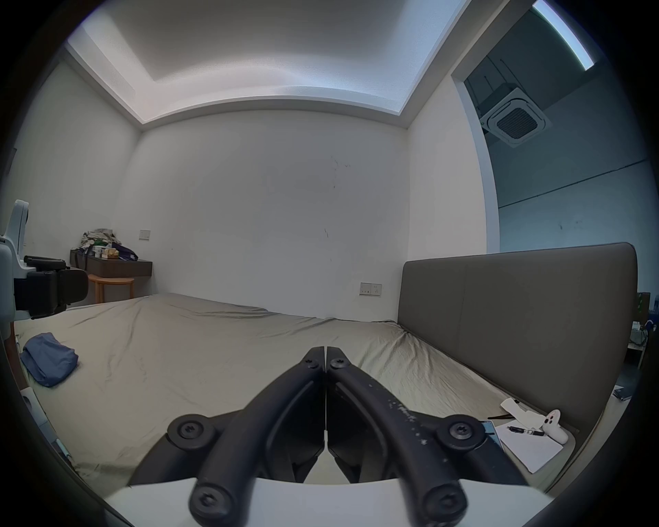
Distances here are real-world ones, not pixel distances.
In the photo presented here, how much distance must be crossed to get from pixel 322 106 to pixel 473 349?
2.11 metres

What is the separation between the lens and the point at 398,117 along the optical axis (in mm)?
1451

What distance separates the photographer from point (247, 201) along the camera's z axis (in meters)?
1.44

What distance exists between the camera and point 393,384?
22.54 inches

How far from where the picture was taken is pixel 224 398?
390 millimetres

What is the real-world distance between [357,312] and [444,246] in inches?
31.84

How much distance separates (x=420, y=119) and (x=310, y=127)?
1.01m

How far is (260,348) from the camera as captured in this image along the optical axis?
0.76 m

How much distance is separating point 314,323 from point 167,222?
5.282 feet

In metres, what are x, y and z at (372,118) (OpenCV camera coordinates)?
(0.419, -1.424, 1.537)

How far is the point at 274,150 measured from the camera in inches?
57.87

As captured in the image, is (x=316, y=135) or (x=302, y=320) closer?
(x=302, y=320)

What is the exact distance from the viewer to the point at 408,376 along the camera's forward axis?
62.6 centimetres

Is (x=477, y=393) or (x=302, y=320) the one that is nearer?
(x=477, y=393)

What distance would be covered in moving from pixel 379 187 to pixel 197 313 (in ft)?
5.42

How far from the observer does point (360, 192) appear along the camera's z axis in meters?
1.51

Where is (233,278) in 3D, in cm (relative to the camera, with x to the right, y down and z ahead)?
(-75.9, 11.5, 141.8)

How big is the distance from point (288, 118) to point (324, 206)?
99.7 centimetres

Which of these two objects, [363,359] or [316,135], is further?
[316,135]

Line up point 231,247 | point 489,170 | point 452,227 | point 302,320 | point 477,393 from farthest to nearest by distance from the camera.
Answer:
1. point 231,247
2. point 302,320
3. point 452,227
4. point 489,170
5. point 477,393

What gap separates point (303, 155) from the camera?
1489mm

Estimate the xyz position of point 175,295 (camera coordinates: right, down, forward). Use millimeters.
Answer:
(-1287, 265, 1283)

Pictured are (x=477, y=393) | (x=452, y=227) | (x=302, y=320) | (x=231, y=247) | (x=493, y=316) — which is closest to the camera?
(x=477, y=393)
